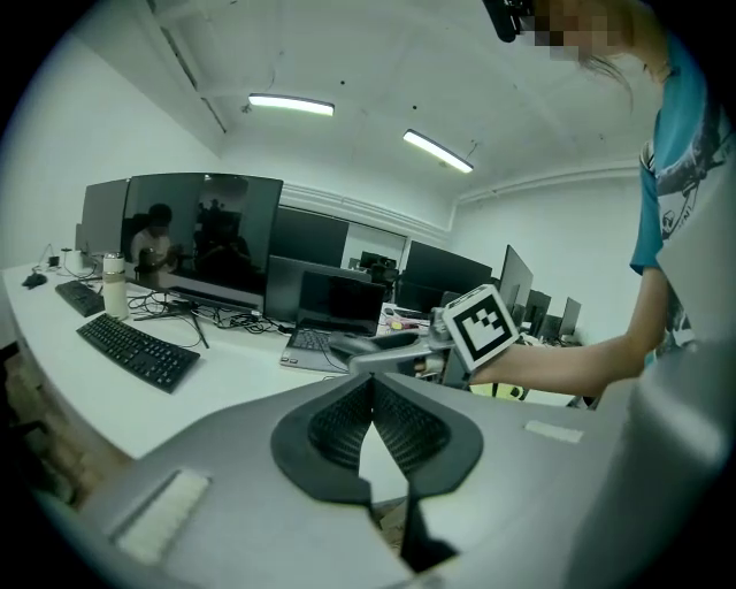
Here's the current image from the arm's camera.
Which of the spot at pixel (258, 313) and the spot at pixel (419, 162) is the camera farther from?
the spot at pixel (419, 162)
What is the depth value of the spot at pixel (438, 236)? [meters]
3.68 m
Estimate, in the real 3D scene, the distance from the spot at pixel (419, 162) to the spot at pixel (258, 313). [meters]
3.82 m
Q: distance between the spot at pixel (384, 278) and the spot at pixel (332, 268)? [meters]
2.47 m
How far does the spot at pixel (384, 278) lie from the point of view of this shot? [meters]
3.06 m
